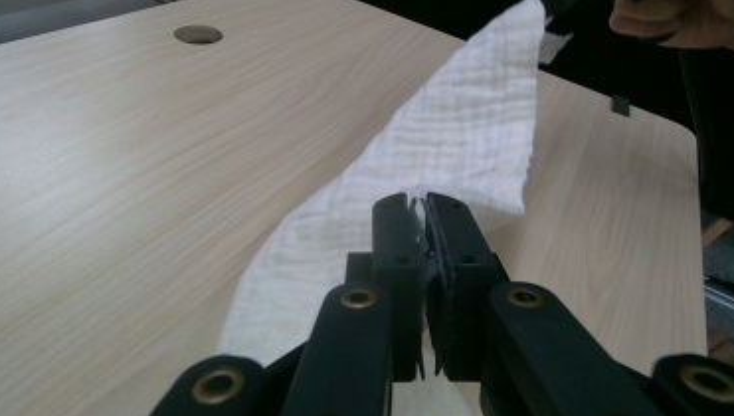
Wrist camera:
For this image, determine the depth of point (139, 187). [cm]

29.0 centimeters

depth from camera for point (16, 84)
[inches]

13.8 inches

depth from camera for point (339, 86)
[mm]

428 millimeters

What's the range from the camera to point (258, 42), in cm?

46.9 centimeters

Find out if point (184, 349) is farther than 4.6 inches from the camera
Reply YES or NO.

YES

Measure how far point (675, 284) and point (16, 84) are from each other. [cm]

52.9 centimeters

